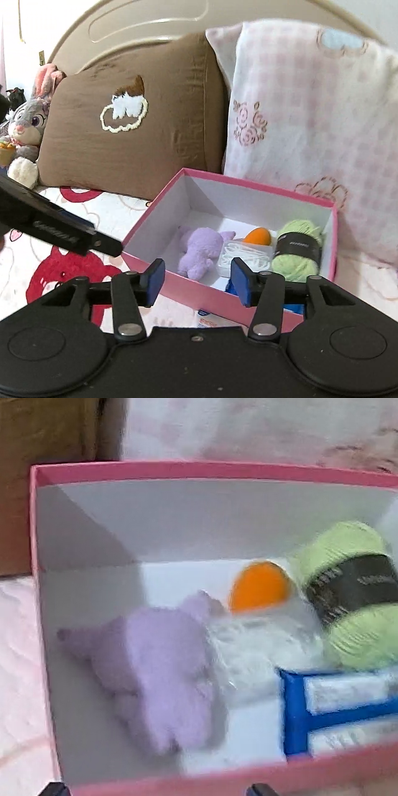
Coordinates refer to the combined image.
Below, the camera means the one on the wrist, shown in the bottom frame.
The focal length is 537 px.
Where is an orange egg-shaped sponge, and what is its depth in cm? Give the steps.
Location: (260, 586)
Endpoints: (230, 591), (290, 579)
Size in pixels = √((290 - 230)² + (591 - 579)²) = 61 px
Actual size ≈ 4.7 cm
Depth = focal length × actual size / size in pixels = 537 × 4.7 / 61 = 41.4 cm
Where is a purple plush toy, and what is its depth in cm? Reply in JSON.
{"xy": [159, 676], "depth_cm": 34.0}
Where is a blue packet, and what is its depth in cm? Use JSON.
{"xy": [353, 708], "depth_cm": 34.8}
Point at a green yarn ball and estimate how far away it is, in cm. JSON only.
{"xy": [364, 593], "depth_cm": 35.9}
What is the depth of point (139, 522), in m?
0.375
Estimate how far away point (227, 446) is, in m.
0.343
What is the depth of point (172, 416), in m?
0.328
